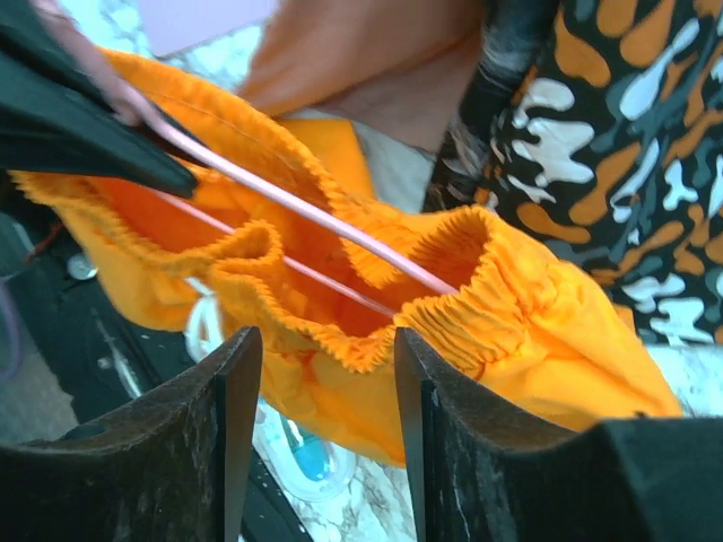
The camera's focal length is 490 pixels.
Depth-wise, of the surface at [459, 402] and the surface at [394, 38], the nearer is the surface at [459, 402].
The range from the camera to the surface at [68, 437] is 7 centimeters.
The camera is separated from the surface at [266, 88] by 43 centimeters.
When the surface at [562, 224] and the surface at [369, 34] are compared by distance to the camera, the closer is the surface at [562, 224].
